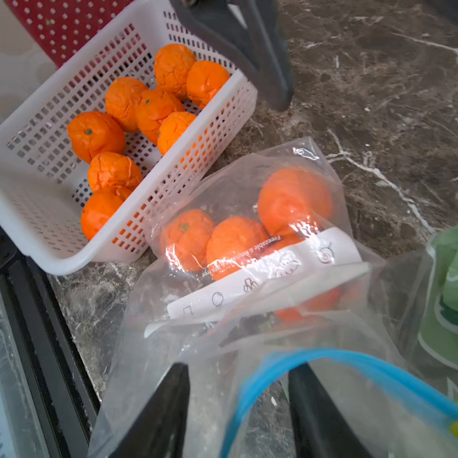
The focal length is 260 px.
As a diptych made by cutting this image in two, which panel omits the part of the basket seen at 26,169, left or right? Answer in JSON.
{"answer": "right"}
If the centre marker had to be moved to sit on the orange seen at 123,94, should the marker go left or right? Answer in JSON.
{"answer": "left"}
